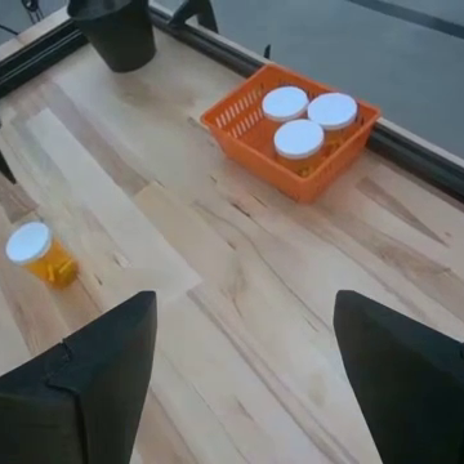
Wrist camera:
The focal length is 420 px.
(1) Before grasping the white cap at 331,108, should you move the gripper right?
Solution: yes
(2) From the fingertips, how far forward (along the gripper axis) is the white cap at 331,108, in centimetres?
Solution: around 31.6 centimetres
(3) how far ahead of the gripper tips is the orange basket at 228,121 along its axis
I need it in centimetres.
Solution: around 39.2 centimetres
